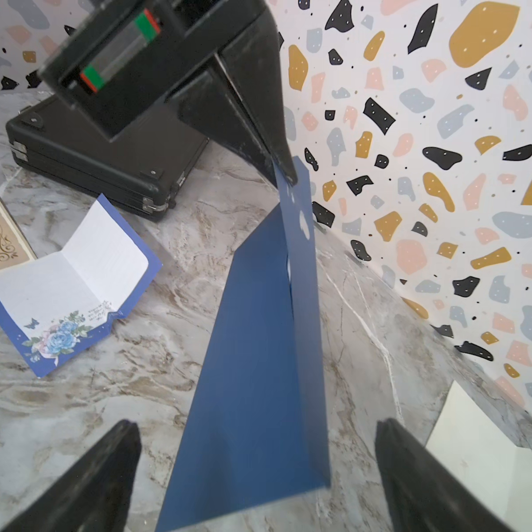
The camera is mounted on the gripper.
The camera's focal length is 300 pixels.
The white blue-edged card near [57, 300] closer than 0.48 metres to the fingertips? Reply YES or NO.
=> YES
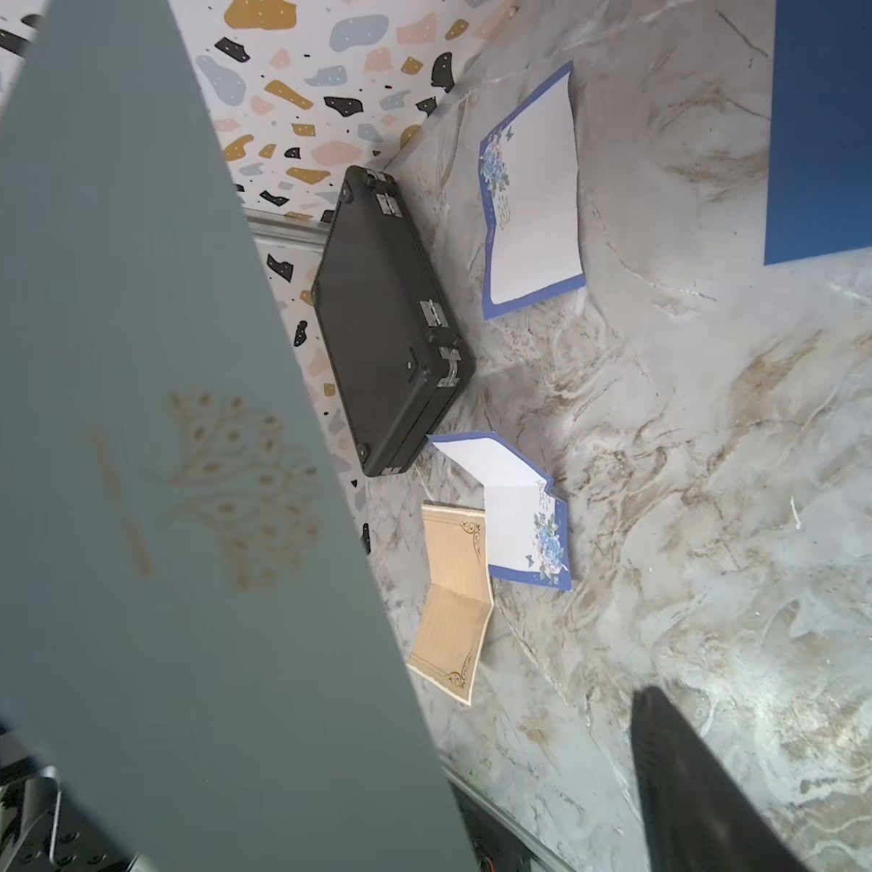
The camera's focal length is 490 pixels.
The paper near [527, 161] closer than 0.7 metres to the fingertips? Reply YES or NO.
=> YES
